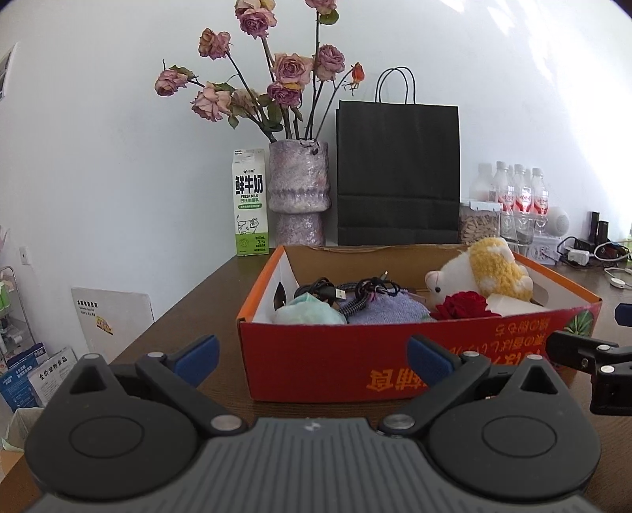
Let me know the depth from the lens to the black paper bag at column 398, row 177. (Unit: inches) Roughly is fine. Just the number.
22
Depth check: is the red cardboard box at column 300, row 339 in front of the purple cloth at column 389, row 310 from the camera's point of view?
yes
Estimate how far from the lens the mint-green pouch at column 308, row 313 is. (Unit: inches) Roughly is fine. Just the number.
9
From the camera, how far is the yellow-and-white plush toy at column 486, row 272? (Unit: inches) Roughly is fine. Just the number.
11
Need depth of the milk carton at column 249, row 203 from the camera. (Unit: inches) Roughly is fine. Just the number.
24
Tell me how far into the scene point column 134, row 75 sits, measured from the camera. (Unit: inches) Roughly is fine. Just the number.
24
